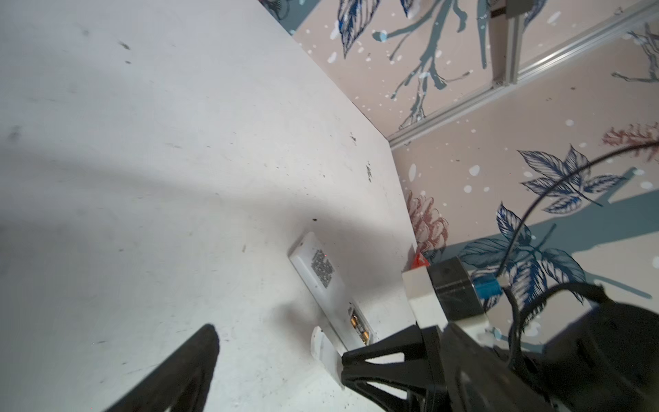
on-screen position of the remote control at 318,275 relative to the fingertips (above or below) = Above.
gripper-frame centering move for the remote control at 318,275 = 9 mm to the left, 112 mm down.
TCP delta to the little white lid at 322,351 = 3 mm to the left, 124 mm down, 72 mm forward.
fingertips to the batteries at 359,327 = 247 mm.
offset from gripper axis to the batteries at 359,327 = 45 mm to the right, 194 mm down.
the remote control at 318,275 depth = 279 mm.
